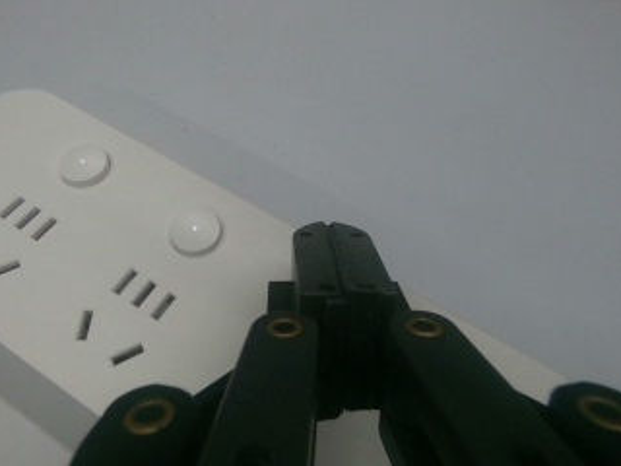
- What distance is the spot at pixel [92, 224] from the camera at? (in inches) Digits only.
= 4.5
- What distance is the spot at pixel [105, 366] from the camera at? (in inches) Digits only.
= 3.8
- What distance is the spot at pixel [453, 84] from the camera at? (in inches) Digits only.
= 8.2
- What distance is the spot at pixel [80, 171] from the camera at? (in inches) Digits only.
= 4.7
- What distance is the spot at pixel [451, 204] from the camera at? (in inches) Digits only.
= 6.8
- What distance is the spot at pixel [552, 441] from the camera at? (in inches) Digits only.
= 1.9
